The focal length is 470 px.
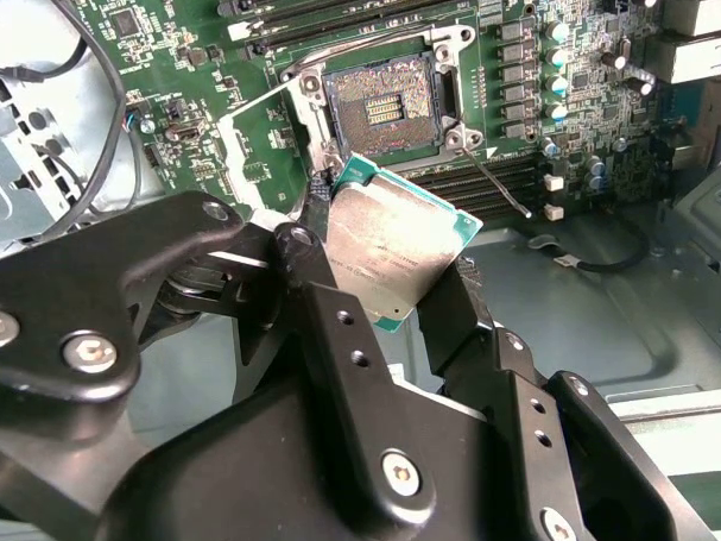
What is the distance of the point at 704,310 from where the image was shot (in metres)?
0.21

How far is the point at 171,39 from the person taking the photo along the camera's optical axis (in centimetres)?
24.1

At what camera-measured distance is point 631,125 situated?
0.872ft

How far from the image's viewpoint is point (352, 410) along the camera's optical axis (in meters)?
0.07

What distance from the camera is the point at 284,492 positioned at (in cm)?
6.1

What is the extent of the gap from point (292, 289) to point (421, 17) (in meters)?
0.19

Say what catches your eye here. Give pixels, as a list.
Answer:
- thin wire locking lever [495, 182]

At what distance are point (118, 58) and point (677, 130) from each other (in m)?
0.31

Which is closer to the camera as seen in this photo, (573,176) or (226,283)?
(226,283)

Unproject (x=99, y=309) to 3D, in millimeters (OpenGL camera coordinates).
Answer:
(-38, -6, -68)

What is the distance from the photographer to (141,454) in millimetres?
62

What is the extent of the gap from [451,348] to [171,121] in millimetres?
218

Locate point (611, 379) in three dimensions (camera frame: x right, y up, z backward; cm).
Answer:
(10.8, -4.7, -20.4)

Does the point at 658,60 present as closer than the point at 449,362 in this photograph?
No

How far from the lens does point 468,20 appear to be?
23.5cm

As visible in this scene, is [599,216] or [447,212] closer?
[447,212]

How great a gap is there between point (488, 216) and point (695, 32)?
134 mm

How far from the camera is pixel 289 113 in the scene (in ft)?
0.86
